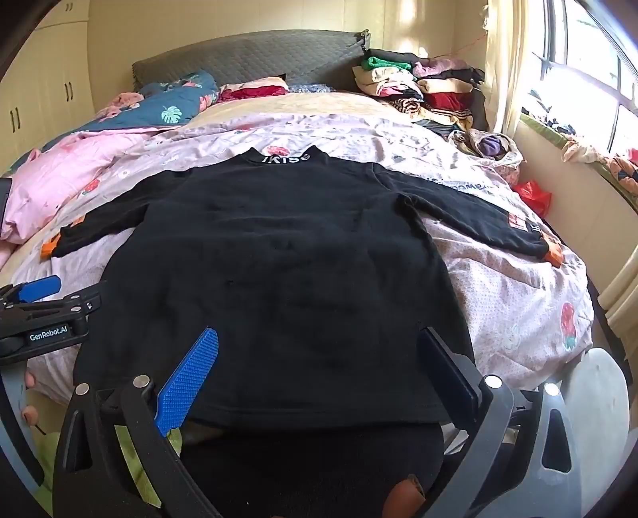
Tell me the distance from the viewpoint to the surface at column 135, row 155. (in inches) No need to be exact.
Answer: approx. 22 inches
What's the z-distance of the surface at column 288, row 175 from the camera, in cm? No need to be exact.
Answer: approx. 41 centimeters
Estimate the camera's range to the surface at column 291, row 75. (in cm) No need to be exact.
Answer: approx. 163 centimeters
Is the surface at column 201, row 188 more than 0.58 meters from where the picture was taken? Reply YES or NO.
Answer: NO
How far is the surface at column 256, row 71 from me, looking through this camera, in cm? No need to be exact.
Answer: approx. 157 centimeters
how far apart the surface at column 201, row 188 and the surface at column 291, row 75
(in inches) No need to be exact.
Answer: approx. 76 inches
